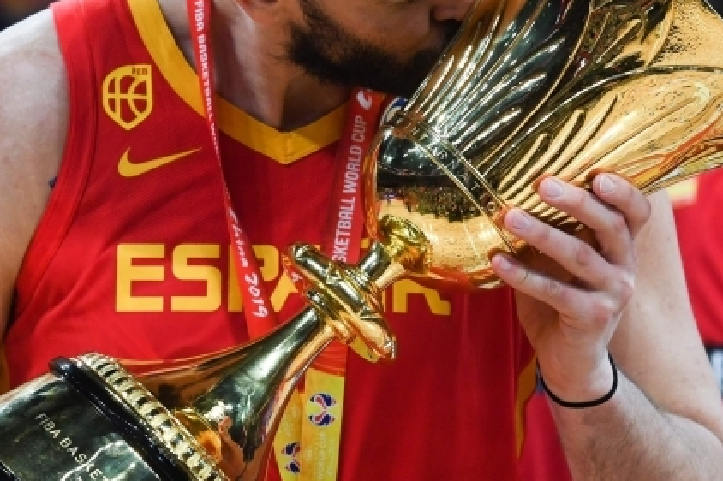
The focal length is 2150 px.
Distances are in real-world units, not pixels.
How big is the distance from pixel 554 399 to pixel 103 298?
1.59 feet

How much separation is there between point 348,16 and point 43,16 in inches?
16.1

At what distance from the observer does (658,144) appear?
2.04 meters

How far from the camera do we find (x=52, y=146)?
229 cm

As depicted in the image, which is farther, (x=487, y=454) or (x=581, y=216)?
(x=487, y=454)

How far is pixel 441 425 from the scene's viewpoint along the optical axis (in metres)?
2.30

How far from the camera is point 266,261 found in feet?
7.57

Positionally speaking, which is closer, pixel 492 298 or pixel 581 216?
pixel 581 216

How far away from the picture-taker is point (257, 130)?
235cm

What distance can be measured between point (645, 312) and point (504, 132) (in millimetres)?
399

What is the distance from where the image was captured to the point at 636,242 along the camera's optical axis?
2.26 meters

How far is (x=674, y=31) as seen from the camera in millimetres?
2068

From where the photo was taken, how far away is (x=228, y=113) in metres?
2.36

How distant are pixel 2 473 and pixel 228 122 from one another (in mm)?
601

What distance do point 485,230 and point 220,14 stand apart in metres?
0.55

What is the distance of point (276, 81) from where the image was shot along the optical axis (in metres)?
2.36

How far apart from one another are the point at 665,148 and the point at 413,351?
0.40m

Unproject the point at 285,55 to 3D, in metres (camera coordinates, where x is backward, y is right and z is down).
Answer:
(-2.30, -0.08, -0.20)

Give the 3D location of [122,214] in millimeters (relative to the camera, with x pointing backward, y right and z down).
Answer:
(-2281, -254, -27)

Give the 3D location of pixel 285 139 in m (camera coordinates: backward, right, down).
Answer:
(-2.35, -0.08, -0.11)
